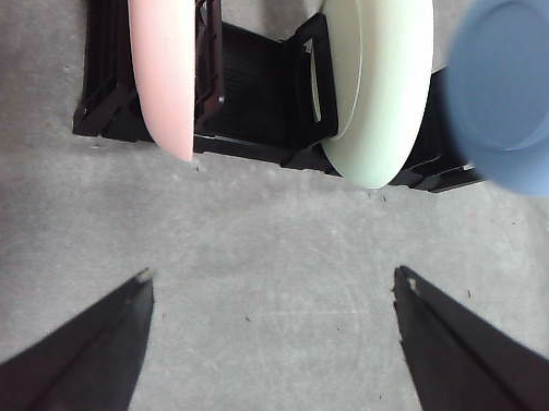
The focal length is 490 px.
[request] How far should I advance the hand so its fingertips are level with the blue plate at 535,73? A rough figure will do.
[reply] 9 inches
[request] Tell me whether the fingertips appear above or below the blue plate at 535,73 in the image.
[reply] below
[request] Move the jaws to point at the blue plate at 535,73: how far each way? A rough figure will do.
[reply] 7 inches right / 0 inches up
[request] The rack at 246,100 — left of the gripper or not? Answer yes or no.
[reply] yes
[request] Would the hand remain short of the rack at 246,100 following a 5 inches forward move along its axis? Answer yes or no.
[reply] yes
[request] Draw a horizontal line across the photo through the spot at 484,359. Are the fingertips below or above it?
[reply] above
